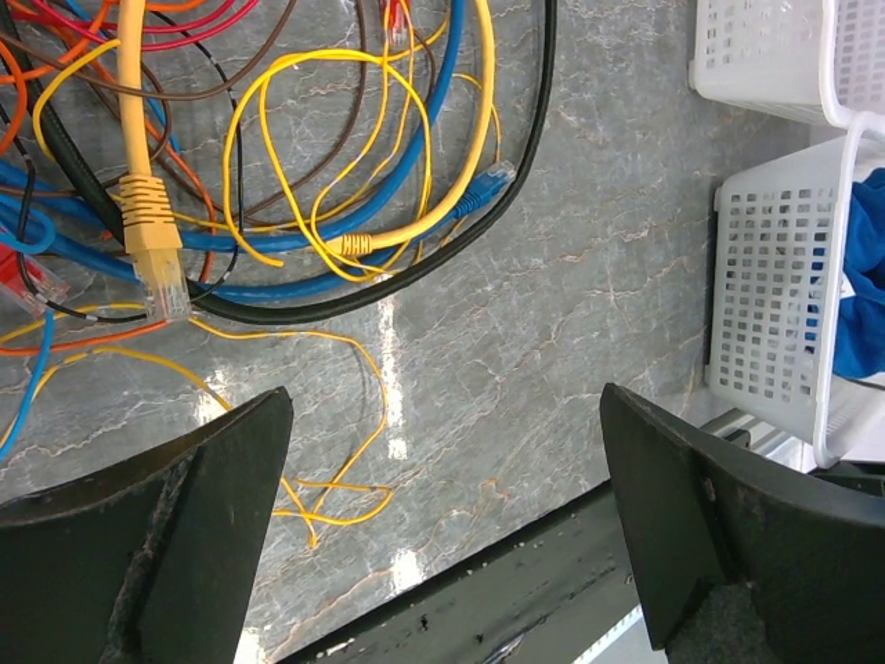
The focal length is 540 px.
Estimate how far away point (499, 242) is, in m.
0.302
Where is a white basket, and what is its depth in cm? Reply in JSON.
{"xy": [804, 61], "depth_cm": 33.6}
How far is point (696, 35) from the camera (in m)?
0.407
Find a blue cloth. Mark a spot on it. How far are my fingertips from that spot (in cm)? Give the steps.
Where the fingertips would meet: pixel (444, 402), depth ≈ 14.9 cm
Blue cloth: pixel (859, 358), depth ≈ 47.0 cm
Forward = object depth - fingertip depth = 47.0 - 14.9 = 32.1 cm
Right of the fingertips ≈ 36.1 cm
Down from the fingertips ≈ 0.3 cm
Total distance = sqrt(forward^2 + right^2 + down^2) = sqrt(32.1^2 + 36.1^2 + 0.3^2) = 48.3 cm
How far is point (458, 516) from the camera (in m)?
0.303
